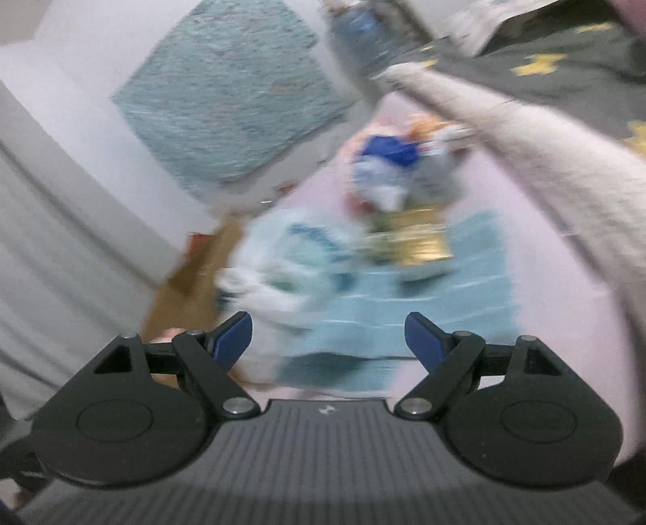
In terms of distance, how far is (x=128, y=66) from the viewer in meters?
1.451

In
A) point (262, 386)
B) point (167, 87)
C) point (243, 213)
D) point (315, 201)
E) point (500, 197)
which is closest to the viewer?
point (500, 197)

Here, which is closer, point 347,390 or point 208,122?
point 347,390

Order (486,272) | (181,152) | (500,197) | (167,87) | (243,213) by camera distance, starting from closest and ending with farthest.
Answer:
(486,272) < (500,197) < (167,87) < (181,152) < (243,213)

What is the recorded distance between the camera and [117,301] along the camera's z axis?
1400 millimetres

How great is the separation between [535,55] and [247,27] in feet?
5.656

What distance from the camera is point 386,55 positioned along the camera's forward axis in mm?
1429

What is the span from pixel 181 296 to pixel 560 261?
2.409ft

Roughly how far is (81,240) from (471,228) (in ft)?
6.367

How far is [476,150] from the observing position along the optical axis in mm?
351

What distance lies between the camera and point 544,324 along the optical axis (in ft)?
0.619

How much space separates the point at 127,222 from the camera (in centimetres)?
148.4

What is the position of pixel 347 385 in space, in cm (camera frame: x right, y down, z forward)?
(1.9, 14.1, 28.5)

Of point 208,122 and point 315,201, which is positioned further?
point 208,122

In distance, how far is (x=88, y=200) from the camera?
1356 millimetres

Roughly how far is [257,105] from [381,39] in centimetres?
87.0

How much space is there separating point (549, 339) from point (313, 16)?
194.2 cm

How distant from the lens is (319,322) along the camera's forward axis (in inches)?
11.97

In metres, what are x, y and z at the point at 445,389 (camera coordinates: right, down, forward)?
(0.028, 0.033, 0.062)

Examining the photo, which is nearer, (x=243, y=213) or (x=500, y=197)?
(x=500, y=197)

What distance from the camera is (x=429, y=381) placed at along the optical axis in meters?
0.065

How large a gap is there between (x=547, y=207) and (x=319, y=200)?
0.467 metres

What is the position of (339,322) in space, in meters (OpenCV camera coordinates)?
(0.011, 0.072, 0.281)
